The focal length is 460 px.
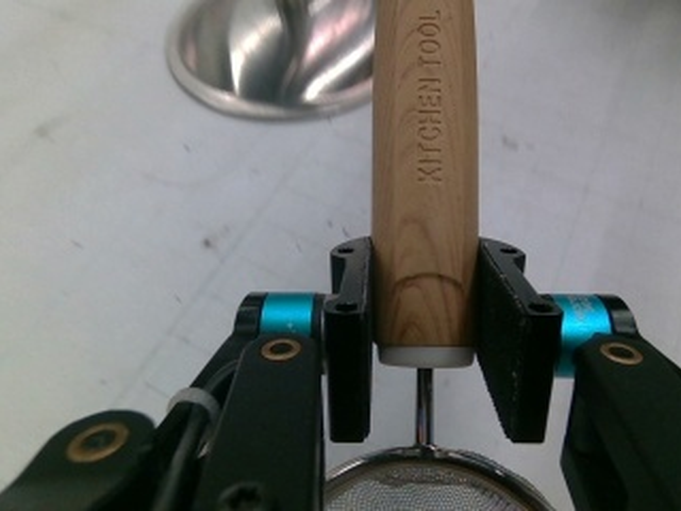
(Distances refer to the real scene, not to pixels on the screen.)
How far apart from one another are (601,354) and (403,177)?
5.0 centimetres

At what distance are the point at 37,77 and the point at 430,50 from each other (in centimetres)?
25.4

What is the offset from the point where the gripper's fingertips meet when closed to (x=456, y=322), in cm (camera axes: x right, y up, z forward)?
(0.5, -0.7, -1.7)

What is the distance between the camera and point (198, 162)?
0.227m

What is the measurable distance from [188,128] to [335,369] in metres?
0.200

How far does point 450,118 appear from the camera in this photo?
0.322 feet

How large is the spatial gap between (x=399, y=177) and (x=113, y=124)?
0.667 ft

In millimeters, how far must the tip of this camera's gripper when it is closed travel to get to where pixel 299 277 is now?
85

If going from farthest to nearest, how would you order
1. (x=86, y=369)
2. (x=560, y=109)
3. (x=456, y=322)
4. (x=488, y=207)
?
(x=560, y=109) > (x=488, y=207) > (x=86, y=369) > (x=456, y=322)

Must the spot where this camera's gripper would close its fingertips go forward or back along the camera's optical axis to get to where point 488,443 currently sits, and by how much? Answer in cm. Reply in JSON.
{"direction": "forward", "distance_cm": 3.8}

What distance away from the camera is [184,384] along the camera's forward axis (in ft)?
0.563

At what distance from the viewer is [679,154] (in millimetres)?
206

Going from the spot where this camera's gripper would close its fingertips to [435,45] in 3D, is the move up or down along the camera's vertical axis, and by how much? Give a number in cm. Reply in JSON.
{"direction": "up", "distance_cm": 5.7}

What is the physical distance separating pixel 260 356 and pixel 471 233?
0.052 meters

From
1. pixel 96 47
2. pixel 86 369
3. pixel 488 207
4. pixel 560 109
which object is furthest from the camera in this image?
pixel 96 47

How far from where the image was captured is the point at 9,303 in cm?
19.6

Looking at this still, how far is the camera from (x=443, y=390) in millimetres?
161

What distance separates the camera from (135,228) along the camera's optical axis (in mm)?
210

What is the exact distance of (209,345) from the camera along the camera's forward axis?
7.02 inches

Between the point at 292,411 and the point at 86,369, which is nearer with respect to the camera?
the point at 292,411

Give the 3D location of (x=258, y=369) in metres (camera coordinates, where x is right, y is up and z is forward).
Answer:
(-0.011, -0.016, 0.065)

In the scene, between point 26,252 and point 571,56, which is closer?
point 26,252

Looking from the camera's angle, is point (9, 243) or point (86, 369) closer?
point (86, 369)

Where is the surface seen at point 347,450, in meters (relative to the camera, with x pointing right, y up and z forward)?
(0.003, -0.065, 0.153)

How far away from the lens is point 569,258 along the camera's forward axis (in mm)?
183

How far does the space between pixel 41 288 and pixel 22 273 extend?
0.50 inches

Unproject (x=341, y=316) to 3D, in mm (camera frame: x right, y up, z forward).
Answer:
(0, -10, 74)
